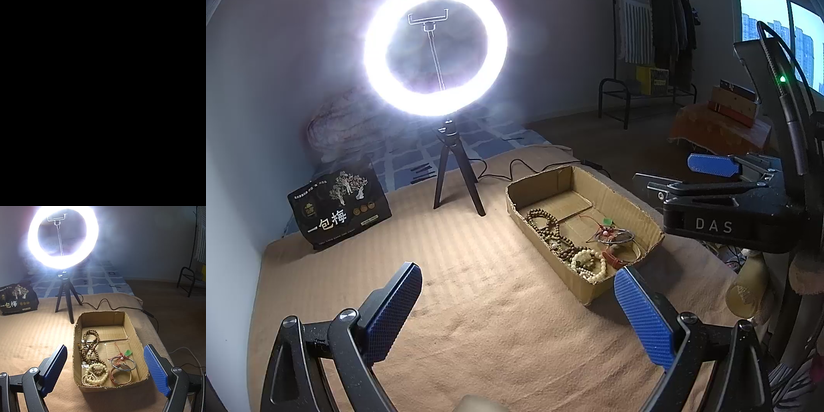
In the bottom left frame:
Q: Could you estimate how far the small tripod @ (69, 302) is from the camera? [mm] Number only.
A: 458
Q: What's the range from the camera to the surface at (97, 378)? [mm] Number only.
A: 273
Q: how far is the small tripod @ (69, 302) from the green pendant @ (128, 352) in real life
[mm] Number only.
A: 287
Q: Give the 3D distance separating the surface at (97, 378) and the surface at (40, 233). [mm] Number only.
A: 497
